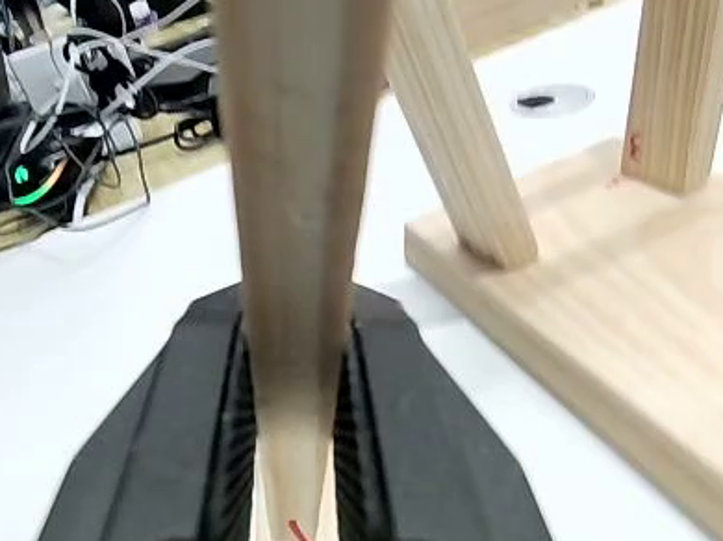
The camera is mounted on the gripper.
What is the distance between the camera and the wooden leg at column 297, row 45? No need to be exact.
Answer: 45 millimeters.
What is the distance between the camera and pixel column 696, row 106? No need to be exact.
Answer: 273 millimeters.
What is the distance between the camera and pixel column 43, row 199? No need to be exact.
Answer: 476 millimeters.
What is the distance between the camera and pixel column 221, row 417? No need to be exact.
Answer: 61 millimeters.
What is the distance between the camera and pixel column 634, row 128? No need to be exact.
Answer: 302 millimeters.
